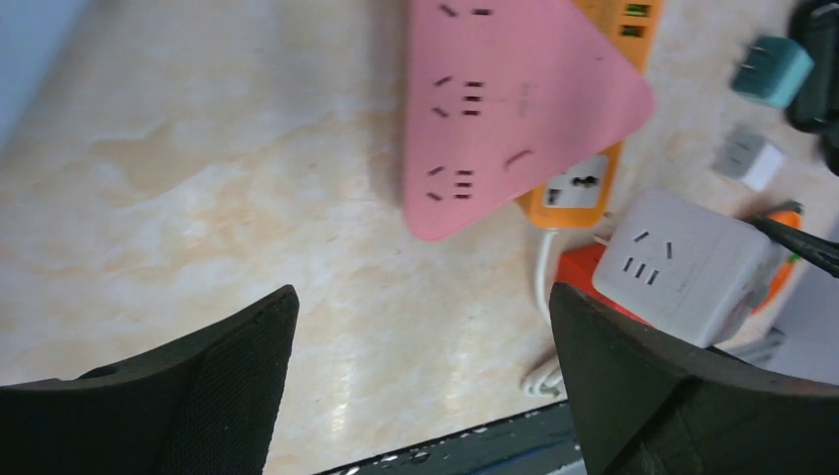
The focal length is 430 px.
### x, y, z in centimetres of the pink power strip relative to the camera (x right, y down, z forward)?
(4.7, -6.5, 19.5)

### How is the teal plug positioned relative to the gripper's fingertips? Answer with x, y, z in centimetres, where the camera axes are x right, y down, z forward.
(26.0, -14.2, 16.7)

